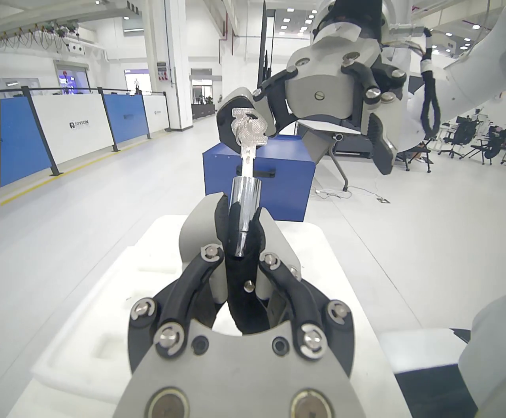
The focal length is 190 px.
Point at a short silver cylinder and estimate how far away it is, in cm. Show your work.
Location: (245, 187)
Opposite edges: (238, 256), (247, 176)
Apparent size = sqrt((247 - 238)^2 + (256 - 176)^2) = 81 px
True size: about 5.2 cm
Distance from the camera = focal length * true size / apparent size = 190 * 5.2 / 81 = 12.2 cm
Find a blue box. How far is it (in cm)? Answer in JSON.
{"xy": [283, 166], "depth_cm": 66.1}
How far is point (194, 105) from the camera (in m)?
6.611
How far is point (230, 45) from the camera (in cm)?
581.3
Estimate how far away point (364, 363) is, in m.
0.309
